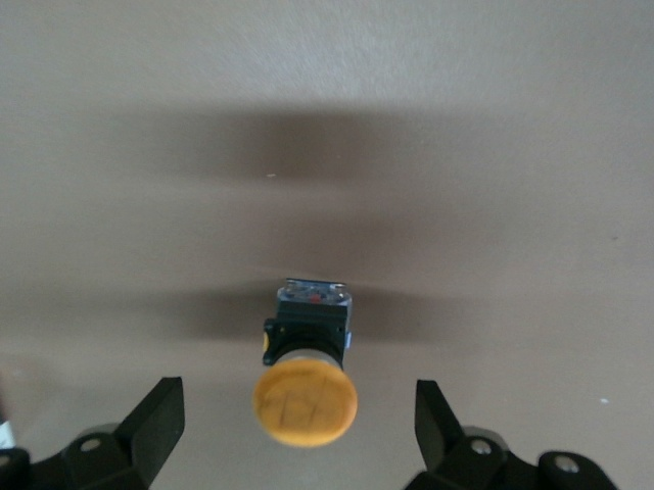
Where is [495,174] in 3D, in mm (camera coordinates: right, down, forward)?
(80, -35, 190)

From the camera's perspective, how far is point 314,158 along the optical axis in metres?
0.187

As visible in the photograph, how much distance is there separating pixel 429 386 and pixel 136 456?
0.313 ft

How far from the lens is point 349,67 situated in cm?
17.4

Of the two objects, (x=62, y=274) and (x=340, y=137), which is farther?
(x=62, y=274)

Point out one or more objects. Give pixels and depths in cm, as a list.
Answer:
- yellow button (305, 406): 13.9 cm

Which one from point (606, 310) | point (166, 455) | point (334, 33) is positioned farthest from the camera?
point (606, 310)

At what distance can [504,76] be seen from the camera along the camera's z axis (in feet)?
0.574

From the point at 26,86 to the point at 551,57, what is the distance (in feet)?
0.767

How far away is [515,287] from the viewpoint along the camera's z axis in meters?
0.210

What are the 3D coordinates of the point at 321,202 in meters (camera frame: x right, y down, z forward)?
(-0.004, -0.022, 0.194)

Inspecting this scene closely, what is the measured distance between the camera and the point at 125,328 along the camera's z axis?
217 millimetres

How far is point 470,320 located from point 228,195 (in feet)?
0.474

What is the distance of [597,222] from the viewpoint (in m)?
0.198

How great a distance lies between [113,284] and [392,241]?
14.8 cm

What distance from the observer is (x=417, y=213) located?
196 mm

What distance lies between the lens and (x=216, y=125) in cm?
18.2

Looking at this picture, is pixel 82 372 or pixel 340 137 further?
pixel 82 372
